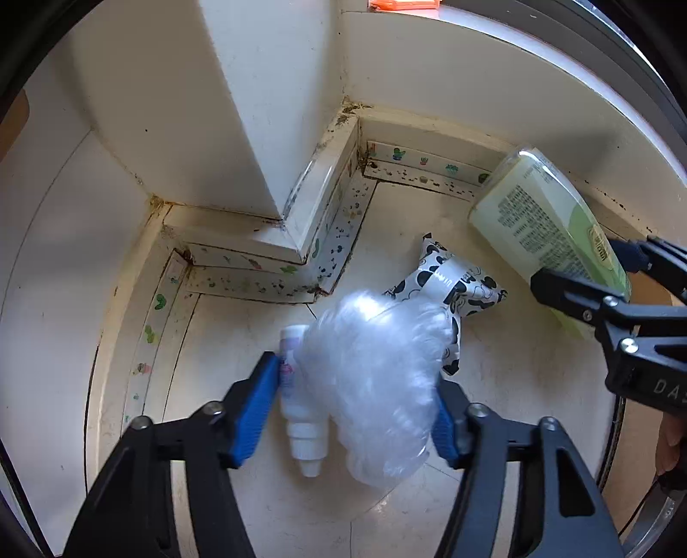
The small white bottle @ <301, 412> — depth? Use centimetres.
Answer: Its depth is about 9.9cm.
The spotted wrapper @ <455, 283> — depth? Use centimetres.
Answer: Its depth is about 11.2cm.
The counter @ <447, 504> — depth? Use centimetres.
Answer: Its depth is about 10.4cm.
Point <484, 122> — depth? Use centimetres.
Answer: Its depth is about 12.6cm.
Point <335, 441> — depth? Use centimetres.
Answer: Its depth is about 12.1cm.
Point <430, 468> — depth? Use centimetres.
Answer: Its depth is about 11.3cm.
